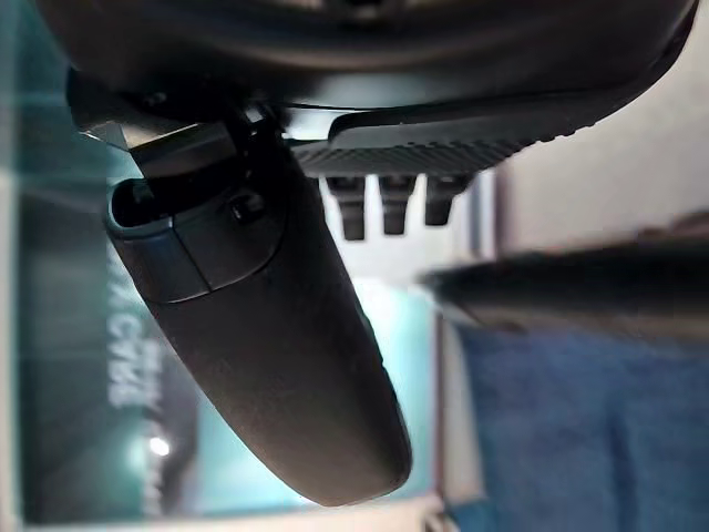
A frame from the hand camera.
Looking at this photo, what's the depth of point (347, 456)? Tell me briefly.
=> The estimated depth of point (347, 456) from the camera is 7 cm.
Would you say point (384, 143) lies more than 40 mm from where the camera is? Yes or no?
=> Yes
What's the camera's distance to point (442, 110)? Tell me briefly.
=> Point (442, 110) is at a depth of 5 cm.
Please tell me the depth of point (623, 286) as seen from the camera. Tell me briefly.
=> The camera is separated from point (623, 286) by 14 cm.
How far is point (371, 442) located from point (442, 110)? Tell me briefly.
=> As the crow flies, point (371, 442) to point (442, 110) is 7 cm.
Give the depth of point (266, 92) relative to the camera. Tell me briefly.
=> Point (266, 92) is at a depth of 5 cm.
